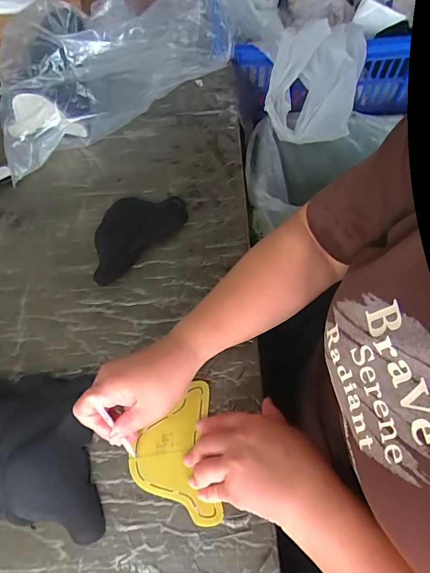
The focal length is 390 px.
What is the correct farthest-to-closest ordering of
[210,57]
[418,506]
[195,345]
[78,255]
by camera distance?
[210,57] > [78,255] > [195,345] > [418,506]

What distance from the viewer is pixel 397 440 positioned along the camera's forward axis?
269mm

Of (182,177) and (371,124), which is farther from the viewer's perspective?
(371,124)

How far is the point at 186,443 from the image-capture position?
16.32 inches

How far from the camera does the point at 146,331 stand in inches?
18.94

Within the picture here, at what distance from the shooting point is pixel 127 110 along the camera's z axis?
0.622m

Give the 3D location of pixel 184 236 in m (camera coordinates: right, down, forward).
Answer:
(-0.043, -0.070, 0.542)

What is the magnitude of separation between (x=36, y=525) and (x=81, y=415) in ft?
0.474

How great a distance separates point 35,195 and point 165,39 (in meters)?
0.327

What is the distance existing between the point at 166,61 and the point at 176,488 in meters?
0.620

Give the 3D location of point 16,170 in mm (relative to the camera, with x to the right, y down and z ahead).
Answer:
(-297, -174, 579)

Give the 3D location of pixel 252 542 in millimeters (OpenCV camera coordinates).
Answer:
(36, 246, 371)

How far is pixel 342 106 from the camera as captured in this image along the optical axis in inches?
25.70

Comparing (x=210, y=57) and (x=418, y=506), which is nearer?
(x=418, y=506)

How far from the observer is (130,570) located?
1.208 feet

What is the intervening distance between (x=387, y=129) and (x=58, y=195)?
0.641 metres

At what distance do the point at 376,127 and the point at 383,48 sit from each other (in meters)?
0.135

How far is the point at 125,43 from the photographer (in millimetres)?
584

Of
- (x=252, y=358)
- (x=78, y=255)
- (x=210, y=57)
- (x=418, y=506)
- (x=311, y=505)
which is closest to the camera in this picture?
(x=418, y=506)

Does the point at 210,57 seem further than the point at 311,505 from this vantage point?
Yes

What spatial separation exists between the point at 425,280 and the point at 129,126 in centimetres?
54.6

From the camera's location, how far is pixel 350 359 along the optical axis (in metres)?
0.313

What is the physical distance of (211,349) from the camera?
38.3 centimetres
